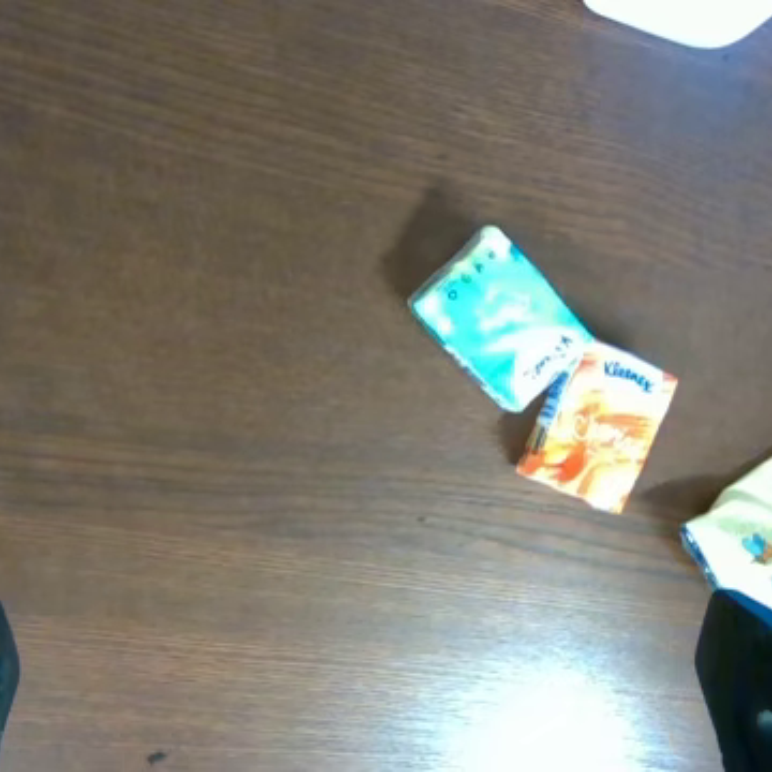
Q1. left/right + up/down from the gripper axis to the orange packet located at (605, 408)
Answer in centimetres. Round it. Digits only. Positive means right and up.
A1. [12, -9]

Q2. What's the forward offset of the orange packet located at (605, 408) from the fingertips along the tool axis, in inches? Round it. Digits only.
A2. 9

